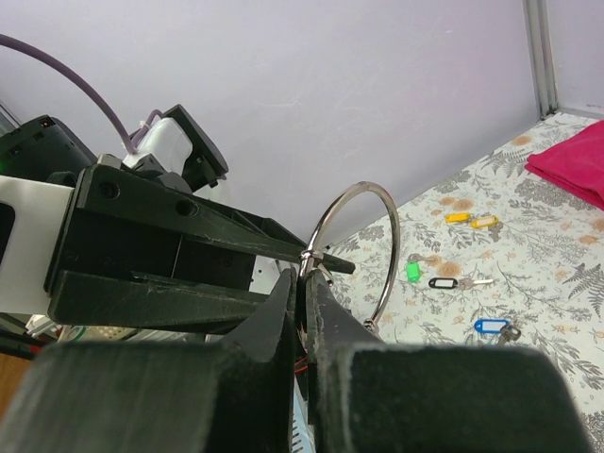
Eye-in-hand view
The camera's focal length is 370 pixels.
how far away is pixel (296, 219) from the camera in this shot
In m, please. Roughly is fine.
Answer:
Relative to the camera, pixel (296, 219) sits at a depth of 0.88 metres.
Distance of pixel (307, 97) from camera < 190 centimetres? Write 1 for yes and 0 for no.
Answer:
1
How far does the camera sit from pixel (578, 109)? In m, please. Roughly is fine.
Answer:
In camera coordinates, pixel (578, 109) has a depth of 0.82 metres.
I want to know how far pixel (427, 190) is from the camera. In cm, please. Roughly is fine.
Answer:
The estimated depth of pixel (427, 190) from the camera is 86 centimetres.
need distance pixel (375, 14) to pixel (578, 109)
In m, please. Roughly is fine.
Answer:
As the crow flies, pixel (375, 14) to pixel (578, 109) is 0.51 metres.
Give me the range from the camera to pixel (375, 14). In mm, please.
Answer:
The range from the camera to pixel (375, 14) is 722 millimetres.
